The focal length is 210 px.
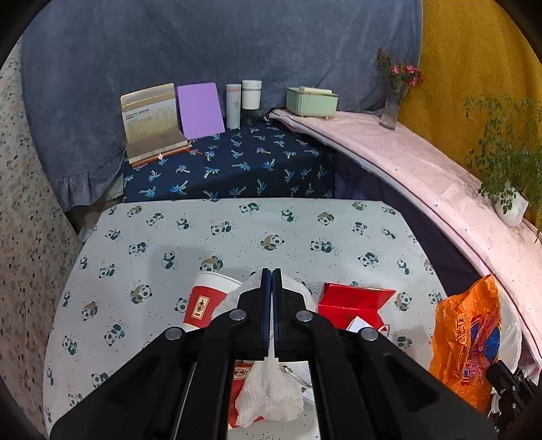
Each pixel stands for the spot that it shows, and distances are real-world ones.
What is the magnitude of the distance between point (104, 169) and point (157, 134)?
0.247 meters

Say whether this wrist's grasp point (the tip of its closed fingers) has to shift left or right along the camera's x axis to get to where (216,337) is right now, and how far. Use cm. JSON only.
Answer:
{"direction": "left", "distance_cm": 1.9}

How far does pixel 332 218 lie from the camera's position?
14.97 inches

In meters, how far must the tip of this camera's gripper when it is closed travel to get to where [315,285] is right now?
0.168

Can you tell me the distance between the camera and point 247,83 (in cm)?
70.7

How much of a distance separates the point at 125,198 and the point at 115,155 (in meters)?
0.330

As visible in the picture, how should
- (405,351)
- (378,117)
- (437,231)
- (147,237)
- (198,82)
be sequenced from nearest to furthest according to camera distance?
(405,351) → (147,237) → (437,231) → (198,82) → (378,117)

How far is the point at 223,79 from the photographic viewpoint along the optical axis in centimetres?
68.8

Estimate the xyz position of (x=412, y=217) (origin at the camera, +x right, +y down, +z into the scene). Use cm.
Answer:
(44.9, -0.6, 56.0)

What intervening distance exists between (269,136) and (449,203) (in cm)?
65.4

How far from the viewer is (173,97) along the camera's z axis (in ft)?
1.977

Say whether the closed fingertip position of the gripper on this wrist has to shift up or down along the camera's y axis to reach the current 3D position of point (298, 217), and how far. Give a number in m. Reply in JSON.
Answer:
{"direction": "up", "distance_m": 0.039}

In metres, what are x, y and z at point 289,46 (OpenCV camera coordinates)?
(0.075, -0.724, 0.645)

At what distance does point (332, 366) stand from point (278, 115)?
0.917m

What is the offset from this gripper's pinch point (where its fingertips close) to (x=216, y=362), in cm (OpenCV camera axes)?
(-1.7, 0.9, -7.9)

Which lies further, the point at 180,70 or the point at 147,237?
the point at 180,70

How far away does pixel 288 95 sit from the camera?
774mm

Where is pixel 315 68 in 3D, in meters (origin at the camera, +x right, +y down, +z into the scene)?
(0.202, -0.693, 0.755)

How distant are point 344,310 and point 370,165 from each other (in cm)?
42.6

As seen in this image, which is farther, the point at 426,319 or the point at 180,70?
the point at 180,70

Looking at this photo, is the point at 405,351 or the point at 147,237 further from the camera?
the point at 147,237

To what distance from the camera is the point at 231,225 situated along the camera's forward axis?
0.353m

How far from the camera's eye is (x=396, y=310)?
0.243m

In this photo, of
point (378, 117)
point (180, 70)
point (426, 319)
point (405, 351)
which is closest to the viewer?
point (405, 351)

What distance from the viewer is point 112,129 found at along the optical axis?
52.8cm

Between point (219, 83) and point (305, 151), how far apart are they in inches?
17.90

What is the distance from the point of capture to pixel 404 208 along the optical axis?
574 millimetres
